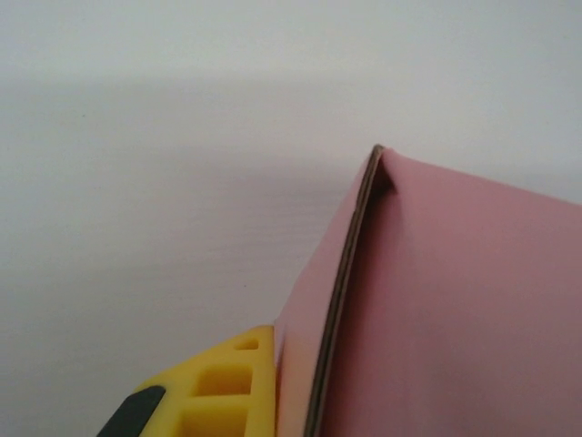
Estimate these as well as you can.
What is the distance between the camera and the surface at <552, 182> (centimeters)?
17.9 cm.
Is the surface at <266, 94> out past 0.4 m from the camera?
No.
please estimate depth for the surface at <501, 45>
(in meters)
0.215 m.
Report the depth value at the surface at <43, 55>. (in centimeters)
15.5 cm.
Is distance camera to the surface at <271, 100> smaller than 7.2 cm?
No.
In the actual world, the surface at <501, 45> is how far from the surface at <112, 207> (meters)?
0.236 m.
